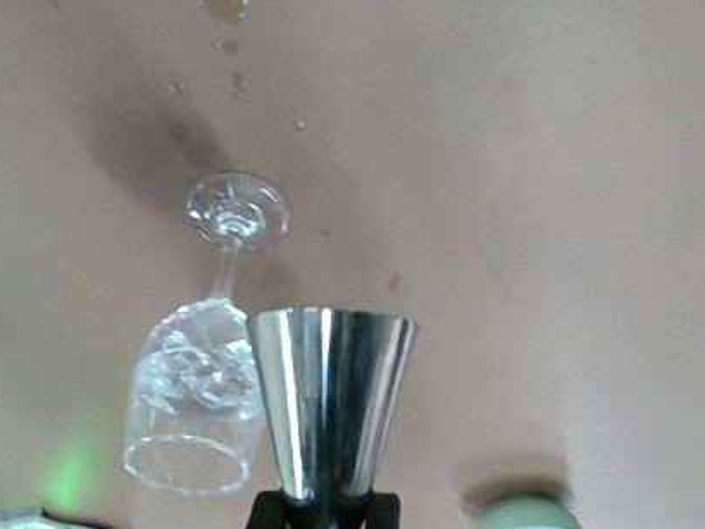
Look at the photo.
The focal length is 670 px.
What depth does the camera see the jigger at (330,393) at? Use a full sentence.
The range from the camera to the jigger at (330,393) is 13.7 centimetres.

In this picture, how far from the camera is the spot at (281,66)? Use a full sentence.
The estimated depth of the spot at (281,66) from the camera is 39.0 centimetres.

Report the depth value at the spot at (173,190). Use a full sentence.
The range from the camera to the spot at (173,190) is 45.7 centimetres.

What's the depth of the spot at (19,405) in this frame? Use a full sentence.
The spot at (19,405) has a depth from the camera of 65.5 centimetres.

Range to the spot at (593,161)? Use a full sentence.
From the viewpoint of this photo, the spot at (593,161) is 42.8 centimetres away.

